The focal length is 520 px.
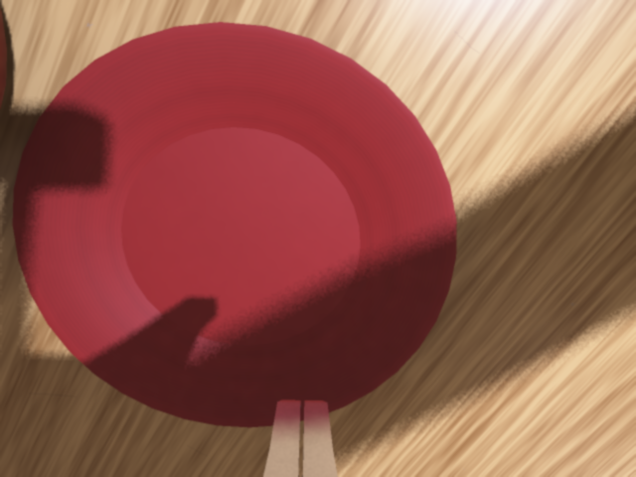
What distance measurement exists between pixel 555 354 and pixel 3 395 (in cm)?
32.5

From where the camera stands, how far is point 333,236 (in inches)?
10.48

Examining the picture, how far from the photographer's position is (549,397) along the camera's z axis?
0.314 m

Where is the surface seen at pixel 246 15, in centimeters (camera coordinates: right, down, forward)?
(-3.1, -9.8, 22.8)

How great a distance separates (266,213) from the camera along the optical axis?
0.856 feet

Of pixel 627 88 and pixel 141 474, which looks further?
pixel 141 474

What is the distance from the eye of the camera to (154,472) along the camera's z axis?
1.102 ft

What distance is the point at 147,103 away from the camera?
232 millimetres

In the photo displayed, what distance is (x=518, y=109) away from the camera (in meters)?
0.245

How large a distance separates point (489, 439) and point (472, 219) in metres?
0.151

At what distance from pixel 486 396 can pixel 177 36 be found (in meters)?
0.258

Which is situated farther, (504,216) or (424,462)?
(424,462)

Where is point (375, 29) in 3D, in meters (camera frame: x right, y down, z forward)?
(0.025, -0.093, 0.231)

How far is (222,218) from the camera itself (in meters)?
0.262

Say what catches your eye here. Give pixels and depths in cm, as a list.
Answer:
- plate (234,224): 26.3 cm

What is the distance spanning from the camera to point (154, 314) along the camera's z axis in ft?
0.928

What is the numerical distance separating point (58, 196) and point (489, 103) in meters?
0.207

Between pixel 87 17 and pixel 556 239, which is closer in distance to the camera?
pixel 87 17
